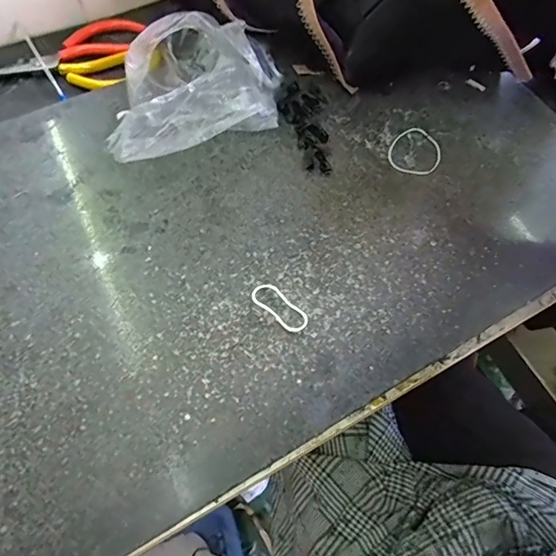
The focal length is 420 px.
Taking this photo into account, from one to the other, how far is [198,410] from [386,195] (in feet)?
0.81

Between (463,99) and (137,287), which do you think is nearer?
(137,287)

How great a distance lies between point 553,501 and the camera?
0.41 m

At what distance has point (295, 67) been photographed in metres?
0.46

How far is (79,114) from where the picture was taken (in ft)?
1.40

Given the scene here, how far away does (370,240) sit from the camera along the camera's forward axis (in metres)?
0.37

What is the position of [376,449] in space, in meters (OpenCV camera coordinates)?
(0.105, 0.181, 0.452)

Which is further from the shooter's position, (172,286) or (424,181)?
(424,181)

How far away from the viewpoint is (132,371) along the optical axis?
12.62 inches

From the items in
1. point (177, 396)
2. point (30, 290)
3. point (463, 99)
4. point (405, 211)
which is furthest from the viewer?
point (463, 99)

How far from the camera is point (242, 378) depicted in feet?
1.05

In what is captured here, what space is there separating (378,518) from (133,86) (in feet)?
1.53

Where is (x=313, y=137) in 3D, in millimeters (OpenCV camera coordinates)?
(35, -138, 412)

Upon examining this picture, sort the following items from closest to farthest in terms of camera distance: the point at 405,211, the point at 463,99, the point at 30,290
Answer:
the point at 30,290
the point at 405,211
the point at 463,99

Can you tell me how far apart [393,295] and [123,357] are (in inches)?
8.56

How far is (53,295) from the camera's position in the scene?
34.5 cm

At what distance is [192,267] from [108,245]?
76mm

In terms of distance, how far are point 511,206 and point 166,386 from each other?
1.125ft

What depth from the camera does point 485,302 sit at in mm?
346

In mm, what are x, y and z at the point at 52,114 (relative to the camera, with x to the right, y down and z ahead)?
(-226, -165, 425)

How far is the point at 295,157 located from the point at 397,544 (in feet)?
1.22

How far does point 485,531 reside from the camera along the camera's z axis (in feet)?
1.27
